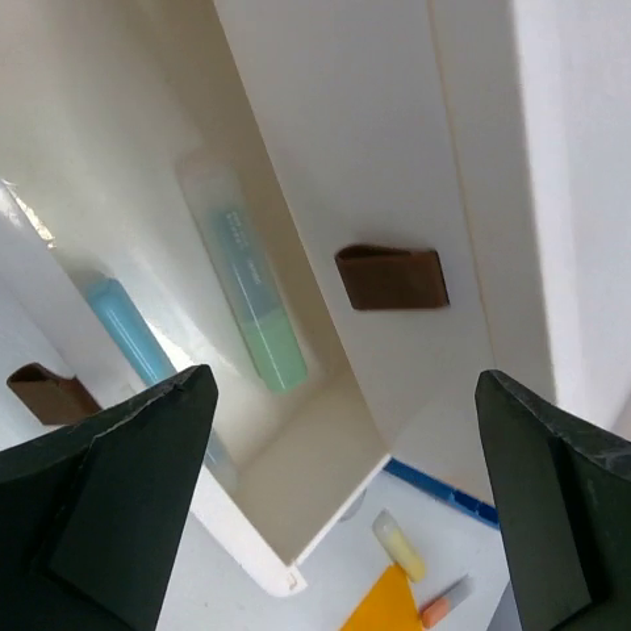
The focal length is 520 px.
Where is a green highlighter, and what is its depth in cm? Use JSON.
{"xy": [209, 184], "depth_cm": 23.3}
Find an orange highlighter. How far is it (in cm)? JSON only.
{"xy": [448, 601], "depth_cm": 66.4}
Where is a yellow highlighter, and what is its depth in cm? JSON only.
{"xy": [402, 552], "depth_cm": 55.7}
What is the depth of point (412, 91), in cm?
12.6
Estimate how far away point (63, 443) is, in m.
0.089
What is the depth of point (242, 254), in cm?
25.0
